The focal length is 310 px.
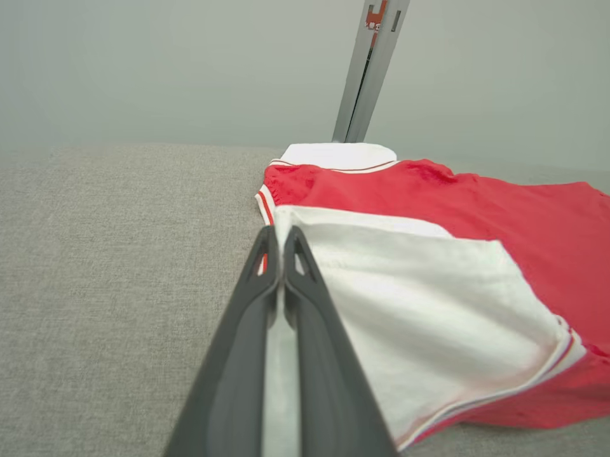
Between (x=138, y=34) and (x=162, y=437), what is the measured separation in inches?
24.06

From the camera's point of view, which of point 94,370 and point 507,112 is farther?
point 507,112

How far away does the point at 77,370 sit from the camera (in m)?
0.158

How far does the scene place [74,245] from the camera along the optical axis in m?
0.217

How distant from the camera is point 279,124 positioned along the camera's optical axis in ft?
2.160

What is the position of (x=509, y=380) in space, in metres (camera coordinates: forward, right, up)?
(0.142, 0.088, -0.066)

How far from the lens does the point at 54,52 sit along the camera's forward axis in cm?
49.4

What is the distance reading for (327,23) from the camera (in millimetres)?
543

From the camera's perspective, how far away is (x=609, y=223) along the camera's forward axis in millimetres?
347

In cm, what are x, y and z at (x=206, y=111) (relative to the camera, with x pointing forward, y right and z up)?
(61.3, -20.2, 24.2)

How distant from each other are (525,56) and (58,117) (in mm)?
948

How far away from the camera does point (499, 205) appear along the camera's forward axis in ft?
1.092

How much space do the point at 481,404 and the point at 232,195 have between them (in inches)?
9.09

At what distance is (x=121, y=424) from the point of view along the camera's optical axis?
14.7cm

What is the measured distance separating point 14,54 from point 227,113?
0.398 meters

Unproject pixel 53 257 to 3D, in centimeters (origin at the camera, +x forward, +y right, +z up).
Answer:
(20.6, -18.3, -2.1)

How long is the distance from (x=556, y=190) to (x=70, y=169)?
0.541m

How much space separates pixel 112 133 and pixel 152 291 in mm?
570

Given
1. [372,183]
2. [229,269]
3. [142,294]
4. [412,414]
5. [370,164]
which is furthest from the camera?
[370,164]

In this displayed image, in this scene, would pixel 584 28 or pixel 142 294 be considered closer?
pixel 142 294

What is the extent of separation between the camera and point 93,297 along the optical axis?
18.9 centimetres

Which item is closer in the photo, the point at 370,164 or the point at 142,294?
the point at 142,294

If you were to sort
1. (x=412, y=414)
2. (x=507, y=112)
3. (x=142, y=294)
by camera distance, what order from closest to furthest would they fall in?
(x=412, y=414) < (x=142, y=294) < (x=507, y=112)
